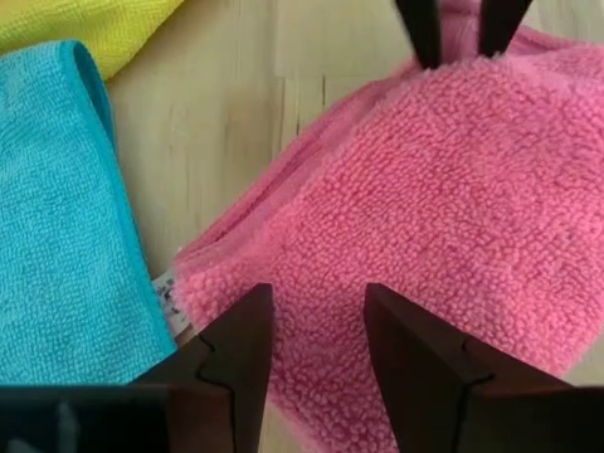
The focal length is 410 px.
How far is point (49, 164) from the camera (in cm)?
15.0
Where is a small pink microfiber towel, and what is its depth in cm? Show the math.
Position in the image: (481, 188)
Endpoints: (349, 97), (584, 350)
Span in the image = sqrt((584 - 349)^2 + (350 - 97)^2) = 345 px
Actual span: about 10.3 cm
Depth = focal length * actual span / span in the image = 410 * 10.3 / 345 = 12.2 cm
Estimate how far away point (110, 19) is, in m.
0.17
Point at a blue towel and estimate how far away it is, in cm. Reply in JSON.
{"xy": [22, 302], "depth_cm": 13.6}
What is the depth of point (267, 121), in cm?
16.3
